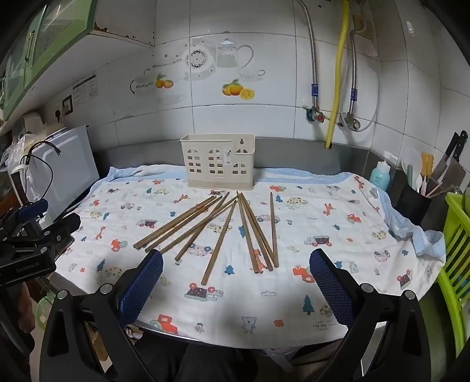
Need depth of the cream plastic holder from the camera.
roughly 0.459 m
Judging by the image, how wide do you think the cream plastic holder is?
roughly 0.188 m
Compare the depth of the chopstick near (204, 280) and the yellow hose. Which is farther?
the yellow hose
